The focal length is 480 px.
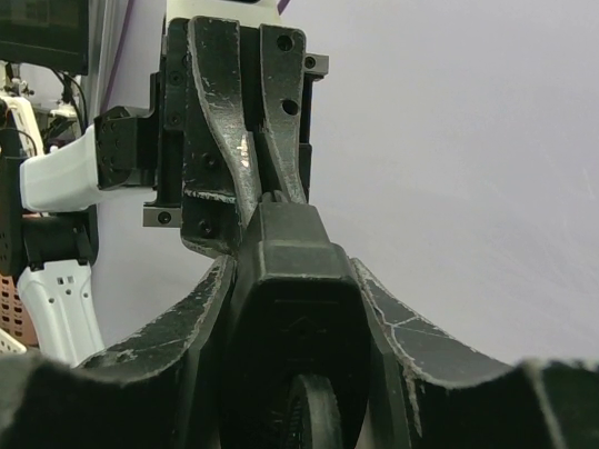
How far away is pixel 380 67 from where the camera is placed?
62.0cm

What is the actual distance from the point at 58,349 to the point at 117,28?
417 millimetres

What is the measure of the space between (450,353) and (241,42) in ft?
0.545

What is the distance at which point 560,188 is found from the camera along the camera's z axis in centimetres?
60.2

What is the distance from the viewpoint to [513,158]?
1.991 feet

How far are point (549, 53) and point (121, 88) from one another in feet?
1.866

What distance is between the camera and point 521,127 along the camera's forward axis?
0.597m

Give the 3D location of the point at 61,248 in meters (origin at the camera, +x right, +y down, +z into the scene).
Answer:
(-0.248, 0.025, 0.501)

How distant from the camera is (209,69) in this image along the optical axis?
193mm

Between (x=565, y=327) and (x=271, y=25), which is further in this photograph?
(x=565, y=327)

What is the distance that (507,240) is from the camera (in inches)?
24.89

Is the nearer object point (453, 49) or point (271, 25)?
point (271, 25)

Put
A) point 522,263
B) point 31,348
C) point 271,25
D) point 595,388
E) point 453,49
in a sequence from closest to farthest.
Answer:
point 595,388
point 271,25
point 453,49
point 522,263
point 31,348

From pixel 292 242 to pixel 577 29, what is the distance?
60.7cm

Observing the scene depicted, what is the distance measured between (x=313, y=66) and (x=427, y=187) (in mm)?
443

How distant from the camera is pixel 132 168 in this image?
314 mm

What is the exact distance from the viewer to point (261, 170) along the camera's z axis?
0.589 feet

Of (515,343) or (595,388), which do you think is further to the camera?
(515,343)

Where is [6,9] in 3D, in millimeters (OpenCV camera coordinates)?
(-398, -292, 640)

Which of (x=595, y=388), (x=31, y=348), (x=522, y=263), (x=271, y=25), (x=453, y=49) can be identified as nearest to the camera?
(x=595, y=388)

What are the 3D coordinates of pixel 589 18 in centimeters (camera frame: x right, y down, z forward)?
(34.1, -24.3, 55.5)

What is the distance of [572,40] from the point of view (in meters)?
0.563

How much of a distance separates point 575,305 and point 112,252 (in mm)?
680
